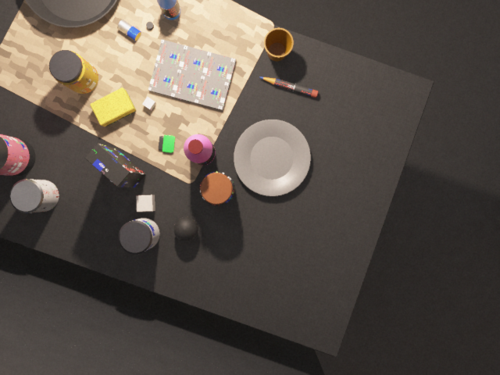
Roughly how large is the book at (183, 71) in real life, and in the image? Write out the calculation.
Real size ~ 18.1 cm
Endpoints: (154, 64), (229, 84)
Apparent size = sqrt((229 - 154)**2 + (84 - 64)**2) = 78 px
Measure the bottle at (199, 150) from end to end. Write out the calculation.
Real size ~ 7.3 cm
Endpoints: (187, 138), (210, 161)
Apparent size = sqrt((210 - 187)**2 + (161 - 138)**2) = 33 px
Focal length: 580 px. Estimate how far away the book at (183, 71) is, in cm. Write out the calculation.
Distance = focal length * real size / apparent size = 580 * 18.1 / 78 = 134.6 cm
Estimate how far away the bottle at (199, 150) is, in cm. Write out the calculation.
Distance = focal length * real size / apparent size = 580 * 7.3 / 33 = 128.3 cm
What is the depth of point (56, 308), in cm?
123.8
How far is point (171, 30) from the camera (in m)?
1.37
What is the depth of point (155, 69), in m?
1.36
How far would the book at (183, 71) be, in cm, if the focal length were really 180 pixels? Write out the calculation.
Distance = focal length * real size / apparent size = 180 * 18.1 / 78 = 41.8 cm
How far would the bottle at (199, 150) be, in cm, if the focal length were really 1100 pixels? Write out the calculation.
Distance = focal length * real size / apparent size = 1100 * 7.3 / 33 = 243.3 cm
